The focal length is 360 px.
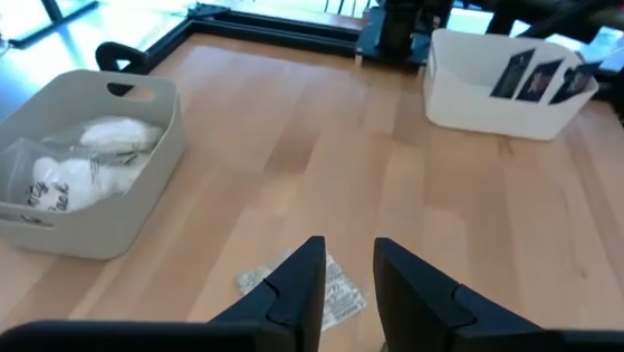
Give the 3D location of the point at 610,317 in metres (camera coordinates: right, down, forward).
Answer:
(0.267, 0.127, 0.314)

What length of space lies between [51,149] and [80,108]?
100mm

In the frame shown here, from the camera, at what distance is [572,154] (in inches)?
18.64

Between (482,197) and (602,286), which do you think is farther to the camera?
(482,197)

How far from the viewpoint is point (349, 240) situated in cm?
36.1

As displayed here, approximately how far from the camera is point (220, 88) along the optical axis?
544mm

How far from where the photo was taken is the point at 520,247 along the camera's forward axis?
36.4 centimetres

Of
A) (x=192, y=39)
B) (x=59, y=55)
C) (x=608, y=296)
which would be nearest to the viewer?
(x=608, y=296)

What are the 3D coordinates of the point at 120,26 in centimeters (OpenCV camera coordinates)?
(-136.0, -105.8, 258.6)

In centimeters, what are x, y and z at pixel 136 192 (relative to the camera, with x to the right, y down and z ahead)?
(-16.3, 1.6, 33.6)

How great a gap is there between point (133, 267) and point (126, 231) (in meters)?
0.033

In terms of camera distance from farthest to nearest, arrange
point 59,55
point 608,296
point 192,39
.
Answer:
point 59,55, point 192,39, point 608,296

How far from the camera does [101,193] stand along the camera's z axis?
32.3 cm

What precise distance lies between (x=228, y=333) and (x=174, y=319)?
0.990 feet

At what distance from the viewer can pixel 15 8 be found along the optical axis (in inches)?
104.52

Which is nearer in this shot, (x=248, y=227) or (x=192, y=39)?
(x=248, y=227)

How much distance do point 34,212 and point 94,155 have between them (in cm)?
7.3

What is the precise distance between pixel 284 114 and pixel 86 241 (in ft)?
0.949

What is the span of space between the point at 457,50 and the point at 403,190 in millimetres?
273

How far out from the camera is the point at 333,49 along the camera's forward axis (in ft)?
2.064

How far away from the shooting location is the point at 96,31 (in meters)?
2.515

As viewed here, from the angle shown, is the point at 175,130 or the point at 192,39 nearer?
the point at 175,130

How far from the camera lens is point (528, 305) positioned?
319mm
